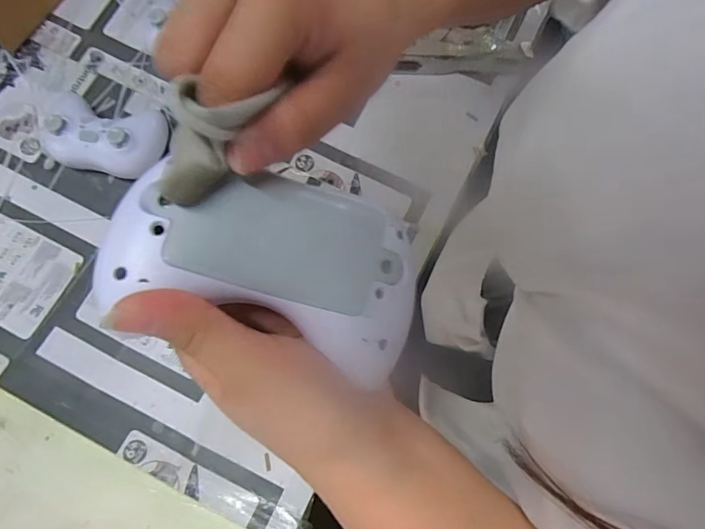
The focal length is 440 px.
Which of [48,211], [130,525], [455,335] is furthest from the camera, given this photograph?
[48,211]

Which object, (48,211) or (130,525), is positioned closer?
(130,525)

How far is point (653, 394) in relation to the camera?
125 mm

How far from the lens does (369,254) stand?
158 mm

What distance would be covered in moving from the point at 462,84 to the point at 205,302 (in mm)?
416

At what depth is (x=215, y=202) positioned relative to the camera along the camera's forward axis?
14.6 centimetres

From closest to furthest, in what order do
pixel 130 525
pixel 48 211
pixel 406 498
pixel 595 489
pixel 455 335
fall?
pixel 595 489 → pixel 406 498 → pixel 455 335 → pixel 130 525 → pixel 48 211

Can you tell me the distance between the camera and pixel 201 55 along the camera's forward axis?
128 mm

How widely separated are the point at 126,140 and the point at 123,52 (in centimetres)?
13.8

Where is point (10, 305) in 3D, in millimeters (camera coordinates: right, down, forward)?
(-328, 40, 417)

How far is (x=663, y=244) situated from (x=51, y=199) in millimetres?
510

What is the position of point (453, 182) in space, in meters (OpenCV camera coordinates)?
(0.103, -0.084, 0.445)

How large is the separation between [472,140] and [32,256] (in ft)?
1.502

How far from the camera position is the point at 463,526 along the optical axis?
0.169 meters

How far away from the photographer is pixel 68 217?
43.8 centimetres

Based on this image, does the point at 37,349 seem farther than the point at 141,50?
No

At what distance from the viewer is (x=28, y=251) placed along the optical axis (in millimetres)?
431

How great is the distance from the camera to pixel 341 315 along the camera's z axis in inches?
6.02

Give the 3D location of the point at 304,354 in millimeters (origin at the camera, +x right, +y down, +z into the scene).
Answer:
(-17, 31, 150)

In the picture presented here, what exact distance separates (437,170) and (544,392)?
32.0 cm

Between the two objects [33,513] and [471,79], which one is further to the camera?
[471,79]

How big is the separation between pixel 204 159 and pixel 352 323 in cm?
7.2

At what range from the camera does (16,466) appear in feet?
1.260
